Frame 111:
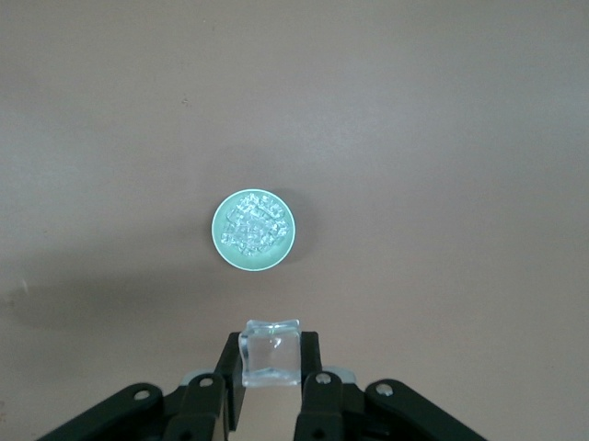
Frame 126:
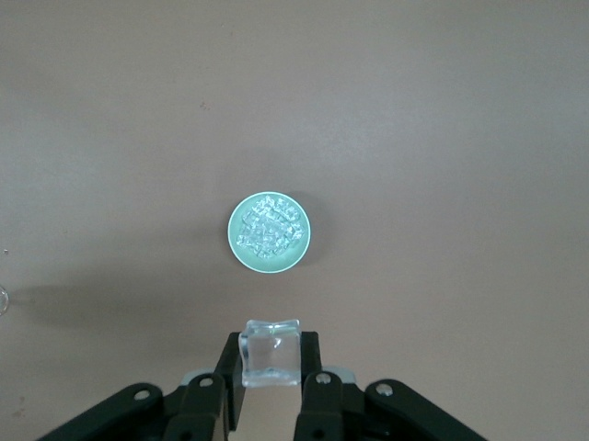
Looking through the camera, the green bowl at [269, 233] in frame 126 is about 0.601 metres away.
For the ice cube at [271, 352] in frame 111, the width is 0.024 metres.
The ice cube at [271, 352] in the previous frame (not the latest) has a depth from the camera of 0.144 metres.
